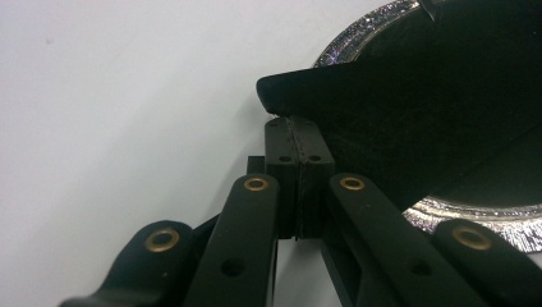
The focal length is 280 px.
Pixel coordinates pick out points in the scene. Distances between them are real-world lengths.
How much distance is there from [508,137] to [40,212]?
17.8 cm

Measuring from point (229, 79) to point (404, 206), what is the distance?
0.092m

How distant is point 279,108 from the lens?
10.6 centimetres

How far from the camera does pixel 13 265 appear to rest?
96 mm

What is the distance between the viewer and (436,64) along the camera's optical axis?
11.6cm

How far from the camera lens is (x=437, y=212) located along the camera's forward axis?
0.310ft

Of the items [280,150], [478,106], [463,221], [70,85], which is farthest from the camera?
[70,85]

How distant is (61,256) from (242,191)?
0.251 ft

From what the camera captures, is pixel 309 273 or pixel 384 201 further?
pixel 309 273

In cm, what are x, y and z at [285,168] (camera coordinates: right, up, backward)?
(0.4, -0.4, -8.1)

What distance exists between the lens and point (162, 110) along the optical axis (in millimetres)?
123

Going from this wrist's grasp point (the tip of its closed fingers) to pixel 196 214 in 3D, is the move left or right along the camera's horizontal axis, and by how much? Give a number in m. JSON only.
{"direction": "left", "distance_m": 0.033}

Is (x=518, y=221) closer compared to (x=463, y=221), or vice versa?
(x=463, y=221)

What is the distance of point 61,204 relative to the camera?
10.5 centimetres

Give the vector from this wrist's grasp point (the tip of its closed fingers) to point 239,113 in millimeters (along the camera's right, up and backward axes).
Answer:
(-19, 13, -16)

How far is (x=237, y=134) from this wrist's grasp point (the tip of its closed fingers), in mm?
23

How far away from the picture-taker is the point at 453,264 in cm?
5.6

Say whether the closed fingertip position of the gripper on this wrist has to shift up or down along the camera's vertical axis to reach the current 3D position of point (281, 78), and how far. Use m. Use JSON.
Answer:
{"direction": "up", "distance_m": 0.025}

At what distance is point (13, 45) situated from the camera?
0.137m

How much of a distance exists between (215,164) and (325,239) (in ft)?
0.179

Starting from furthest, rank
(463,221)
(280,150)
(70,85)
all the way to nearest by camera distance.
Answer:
(70,85), (280,150), (463,221)

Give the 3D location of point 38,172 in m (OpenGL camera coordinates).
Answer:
(-0.093, -0.007, -0.110)

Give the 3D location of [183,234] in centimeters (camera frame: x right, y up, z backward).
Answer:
(-2.0, -1.8, -6.2)

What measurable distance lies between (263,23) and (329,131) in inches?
3.17

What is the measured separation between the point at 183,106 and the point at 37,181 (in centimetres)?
6.4

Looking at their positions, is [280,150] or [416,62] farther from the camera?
[416,62]

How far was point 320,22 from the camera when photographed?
15.1cm
